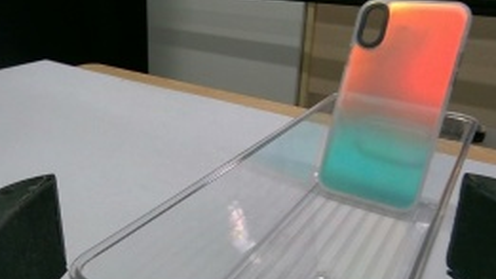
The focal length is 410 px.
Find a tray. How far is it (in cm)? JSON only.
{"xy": [198, 211], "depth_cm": 19.3}
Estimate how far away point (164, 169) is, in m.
0.354
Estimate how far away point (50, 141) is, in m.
0.405
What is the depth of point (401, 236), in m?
0.272
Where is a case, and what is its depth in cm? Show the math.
Pixel: (392, 101)
Edges: (362, 197), (419, 1)
Size in pixels = sqrt((419 - 362)^2 + (197 - 1)^2) = 204 px
Actual size ≈ 14.3 cm
Distance = focal length * actual size / size in pixels = 410 * 14.3 / 204 = 28.7 cm
